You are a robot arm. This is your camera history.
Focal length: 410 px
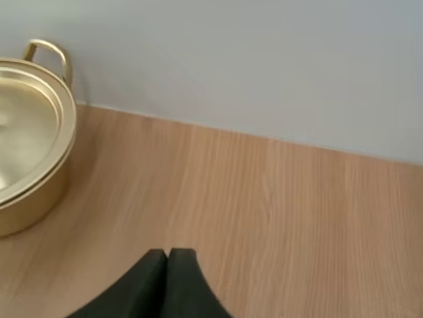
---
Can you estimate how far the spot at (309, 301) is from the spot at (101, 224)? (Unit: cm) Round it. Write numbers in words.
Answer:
Nineteen centimetres.
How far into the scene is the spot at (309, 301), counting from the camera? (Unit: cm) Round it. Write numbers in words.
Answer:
Thirty-three centimetres.
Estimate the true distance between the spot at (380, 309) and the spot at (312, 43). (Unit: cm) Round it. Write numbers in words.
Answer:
Twenty-three centimetres.
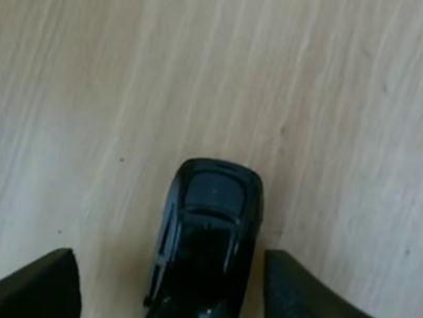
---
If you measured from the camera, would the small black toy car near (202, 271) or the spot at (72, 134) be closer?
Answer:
The small black toy car near (202, 271).
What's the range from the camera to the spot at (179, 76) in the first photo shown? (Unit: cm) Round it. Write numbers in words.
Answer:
Forty centimetres.
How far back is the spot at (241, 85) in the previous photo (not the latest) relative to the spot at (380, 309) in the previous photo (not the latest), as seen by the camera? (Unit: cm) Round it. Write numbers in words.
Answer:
Six centimetres.
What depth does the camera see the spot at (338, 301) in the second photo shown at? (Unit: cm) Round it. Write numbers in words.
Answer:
Nine centimetres.
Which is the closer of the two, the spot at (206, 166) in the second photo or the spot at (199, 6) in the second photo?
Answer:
The spot at (206, 166) in the second photo.
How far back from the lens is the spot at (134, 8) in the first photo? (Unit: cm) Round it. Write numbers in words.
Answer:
Thirty-five centimetres.
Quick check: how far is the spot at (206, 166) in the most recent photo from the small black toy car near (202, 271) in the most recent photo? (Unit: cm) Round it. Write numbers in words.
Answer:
Three centimetres.
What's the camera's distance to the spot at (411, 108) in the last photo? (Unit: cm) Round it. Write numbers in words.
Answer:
Thirteen centimetres.
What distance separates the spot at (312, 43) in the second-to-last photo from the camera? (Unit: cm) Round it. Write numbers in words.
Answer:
Thirty-four centimetres.
